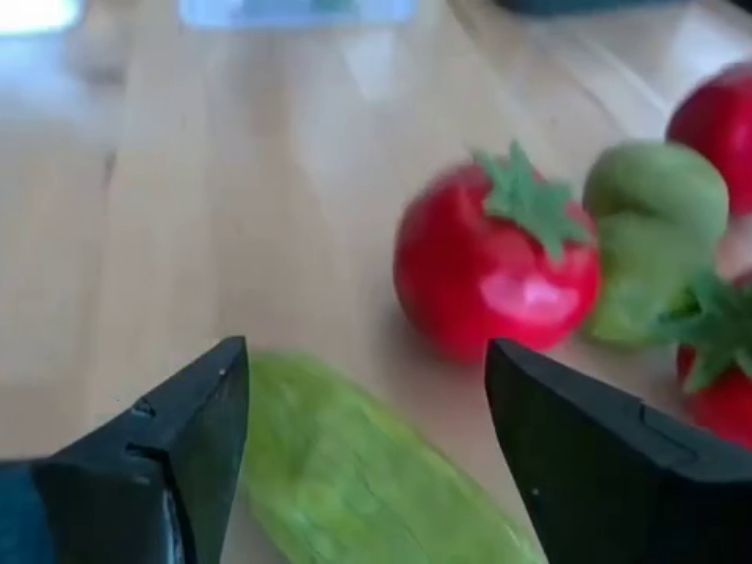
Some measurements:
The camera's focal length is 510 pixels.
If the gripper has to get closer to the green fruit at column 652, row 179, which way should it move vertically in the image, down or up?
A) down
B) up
B)
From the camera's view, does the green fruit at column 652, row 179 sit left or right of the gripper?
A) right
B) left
A)
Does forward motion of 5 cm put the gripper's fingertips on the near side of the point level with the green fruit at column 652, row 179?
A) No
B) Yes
B)
